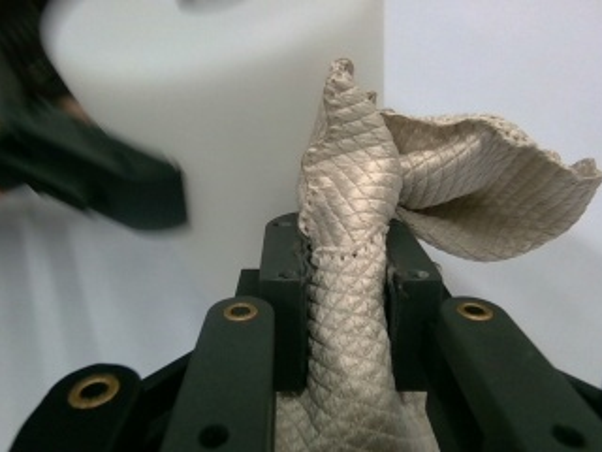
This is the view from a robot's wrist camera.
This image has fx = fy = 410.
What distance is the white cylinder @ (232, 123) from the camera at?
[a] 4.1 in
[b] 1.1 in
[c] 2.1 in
a
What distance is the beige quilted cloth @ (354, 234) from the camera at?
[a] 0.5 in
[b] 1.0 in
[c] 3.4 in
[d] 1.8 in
c
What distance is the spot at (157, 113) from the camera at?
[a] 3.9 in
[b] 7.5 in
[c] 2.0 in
a
